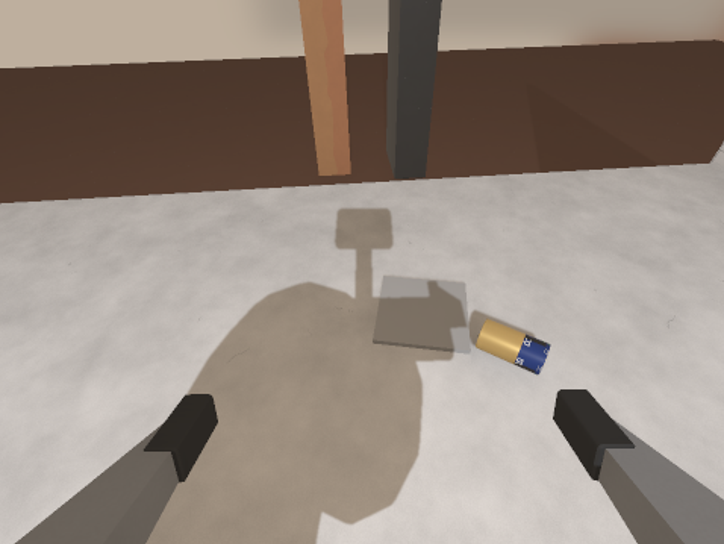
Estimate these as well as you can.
Along the viewing direction, how far away is the battery near 512,346 in cm? Roughly is fine. -> Around 27 centimetres
Under 70 centimetres from the camera, the tile near 423,315? (Y/N) -> Y
Depth of pixel 699,188 from the viewer in cm? Roughly is fine. -> Around 49 centimetres
Check which of pixel 359,317 and pixel 287,153 is farther from the camera. -> Pixel 287,153
Need the closer of pixel 23,226 and pixel 138,302 to the camera. -> Pixel 138,302
In this picture, how far from the camera is pixel 268,114 in cm? Roughly is fine. -> Around 260 centimetres
pixel 441,135 further than 100 centimetres from cam
(Y/N) -> Y
How far from pixel 287,153 is the battery near 512,346 in cm? Roughly is fine. -> Around 202 centimetres
